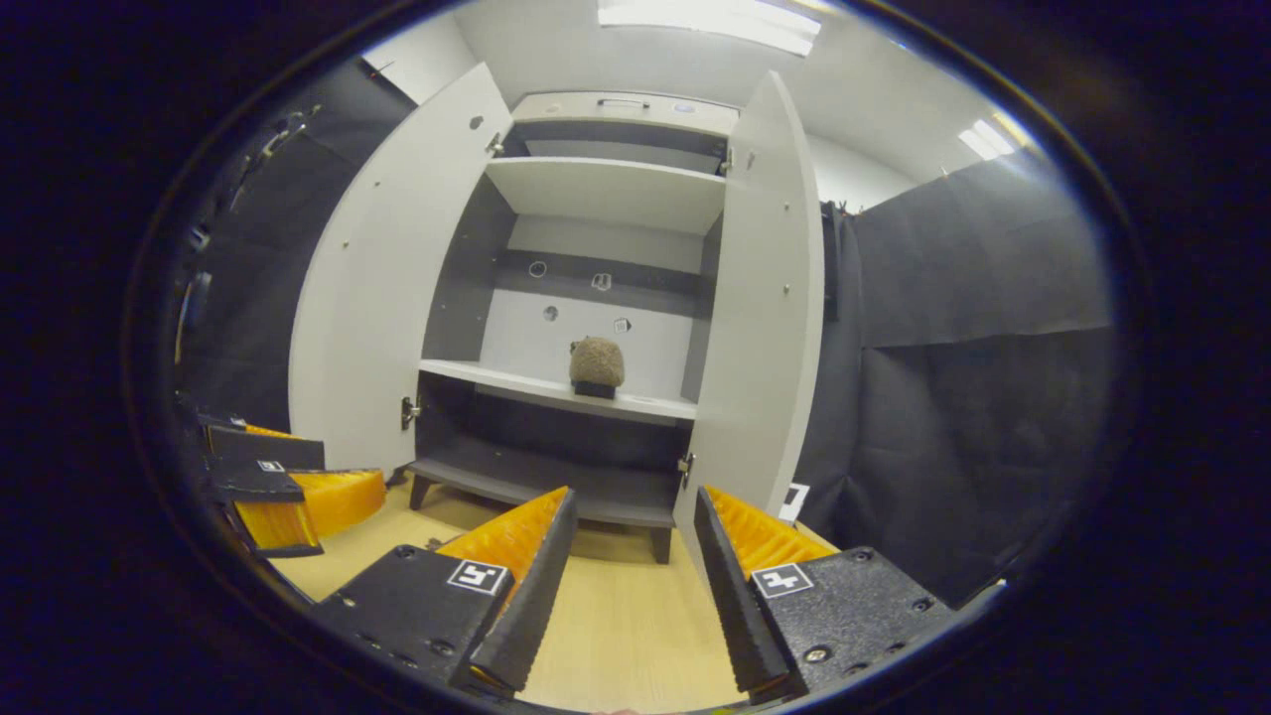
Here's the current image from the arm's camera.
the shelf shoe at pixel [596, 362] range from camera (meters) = 0.399
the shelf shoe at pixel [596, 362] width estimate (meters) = 0.072
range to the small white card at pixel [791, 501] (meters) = 0.603
